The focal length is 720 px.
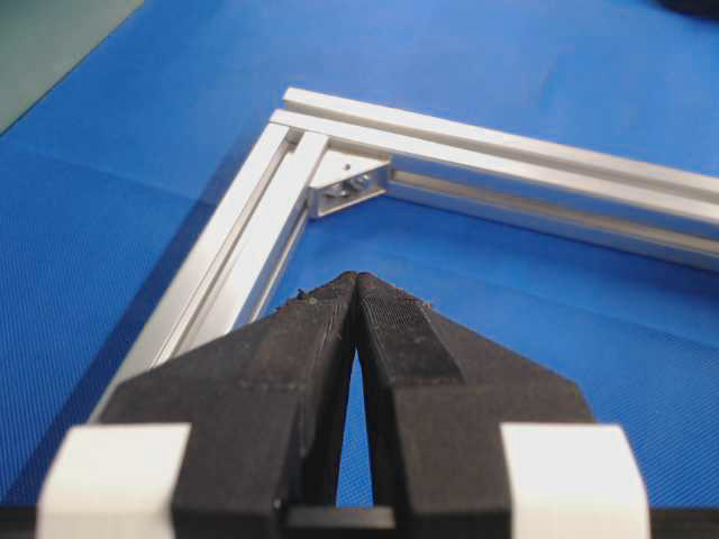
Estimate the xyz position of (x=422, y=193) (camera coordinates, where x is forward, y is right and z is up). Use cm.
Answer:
(30.4, 3.2, 3.0)

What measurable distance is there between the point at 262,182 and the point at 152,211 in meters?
0.057

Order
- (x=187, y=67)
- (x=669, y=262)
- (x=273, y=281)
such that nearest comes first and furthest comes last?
1. (x=273, y=281)
2. (x=669, y=262)
3. (x=187, y=67)

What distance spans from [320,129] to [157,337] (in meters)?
0.118

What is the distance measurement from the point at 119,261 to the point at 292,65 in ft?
0.520

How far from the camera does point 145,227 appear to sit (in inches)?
11.62

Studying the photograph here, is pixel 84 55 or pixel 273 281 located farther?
pixel 84 55

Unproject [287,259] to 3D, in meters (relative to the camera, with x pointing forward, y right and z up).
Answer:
(0.278, -0.023, 0.002)

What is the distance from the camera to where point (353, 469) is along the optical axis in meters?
0.230

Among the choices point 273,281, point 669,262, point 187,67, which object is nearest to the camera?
point 273,281

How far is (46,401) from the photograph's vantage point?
9.38 inches

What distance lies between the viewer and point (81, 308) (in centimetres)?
26.5

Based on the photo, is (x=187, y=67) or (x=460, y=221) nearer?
(x=460, y=221)

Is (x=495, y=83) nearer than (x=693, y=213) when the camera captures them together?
No

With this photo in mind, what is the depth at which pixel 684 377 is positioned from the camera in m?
0.274

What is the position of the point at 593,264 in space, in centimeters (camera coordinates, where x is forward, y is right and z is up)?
(30.3, 10.5, 0.0)

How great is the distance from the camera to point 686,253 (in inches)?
12.32

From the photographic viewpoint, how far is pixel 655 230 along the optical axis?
0.313 meters

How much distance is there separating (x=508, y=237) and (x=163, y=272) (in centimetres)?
14.4

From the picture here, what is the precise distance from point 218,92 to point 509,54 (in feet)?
0.552

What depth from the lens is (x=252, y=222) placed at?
258mm

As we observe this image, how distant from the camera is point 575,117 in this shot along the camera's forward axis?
0.375 m

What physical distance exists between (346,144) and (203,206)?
0.220ft
